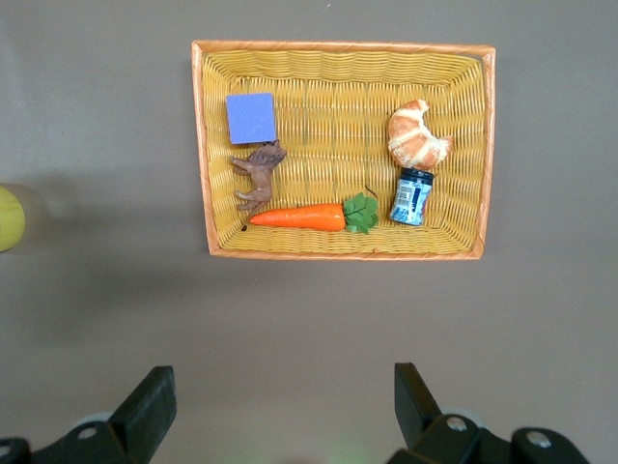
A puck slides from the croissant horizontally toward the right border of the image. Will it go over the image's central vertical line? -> no
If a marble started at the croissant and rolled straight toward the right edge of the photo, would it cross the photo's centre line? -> no
